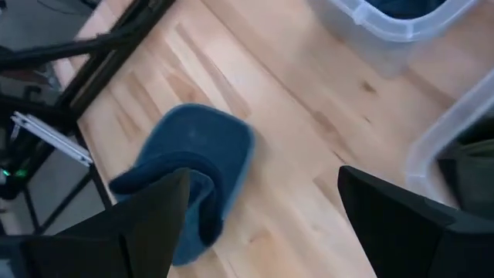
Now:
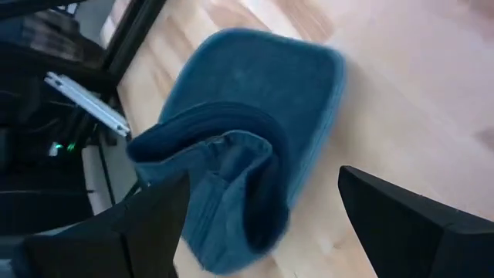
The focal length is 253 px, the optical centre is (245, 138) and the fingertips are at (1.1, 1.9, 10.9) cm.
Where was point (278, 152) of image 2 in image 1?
[218, 188]
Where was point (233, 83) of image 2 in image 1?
[189, 139]
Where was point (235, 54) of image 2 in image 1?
[190, 120]
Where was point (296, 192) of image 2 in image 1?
[227, 210]
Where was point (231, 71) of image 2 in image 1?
[188, 131]
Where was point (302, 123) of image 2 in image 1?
[232, 172]
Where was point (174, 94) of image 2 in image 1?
[147, 146]
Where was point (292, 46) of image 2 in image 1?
[227, 119]
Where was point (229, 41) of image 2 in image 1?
[186, 111]
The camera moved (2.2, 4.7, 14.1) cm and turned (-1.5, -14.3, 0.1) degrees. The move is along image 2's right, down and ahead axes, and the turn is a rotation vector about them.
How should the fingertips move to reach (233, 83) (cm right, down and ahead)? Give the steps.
Same point in image 1: (189, 139)
Lens distortion: small
Without the rotation = (189, 139) rotated by (1.5, 14.3, -0.1) degrees = (253, 132)
Disparity in y = 132 - 83 = 49 px
Pixels from centre = 132 - 138 = -6 px
Depth = (focal length · move down - pixels from centre · move ahead) / disparity = (253 · 4.7 - (-6) · 14.1) / 49 = (1189.1 - (-84.6)) / 49 = 1273.7 / 49 = 26.0 cm
Right of the camera = (x - centre x) · depth / focal length = (233 - 245) · 26.0 / 253 = -1.2 cm
Down from the camera = (y - centre y) · depth / focal length = (83 - 138) · 26.0 / 253 = -5.7 cm
Offset = (right, down, depth) - fingertips = (-1.2, -5.7, 26.0) - (1.1, 1.9, 10.9) = (-2.3, -7.6, 15.1) cm
Is that point where the fingertips would close? no
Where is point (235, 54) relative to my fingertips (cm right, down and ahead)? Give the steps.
Same point in image 1: (190, 120)
Lens distortion: small
Without the rotation = (190, 120) rotated by (1.5, 14.3, -0.1) degrees = (254, 114)
Disparity in y = 114 - 54 = 60 px
Pixels from centre = 114 - 138 = -24 px
Depth = (focal length · move down - pixels from centre · move ahead) / disparity = (253 · 4.7 - (-24) · 14.1) / 60 = (1189.1 - (-338.4)) / 60 = 1527.5 / 60 = 25.5 cm
Right of the camera = (x - centre x) · depth / focal length = (235 - 245) · 25.5 / 253 = -1.0 cm
Down from the camera = (y - centre y) · depth / focal length = (54 - 138) · 25.5 / 253 = -8.5 cm
Offset = (right, down, depth) - fingertips = (-1.0, -8.5, 25.5) - (1.1, 1.9, 10.9) = (-2.1, -10.4, 14.6) cm
Is that point where the fingertips would close? no
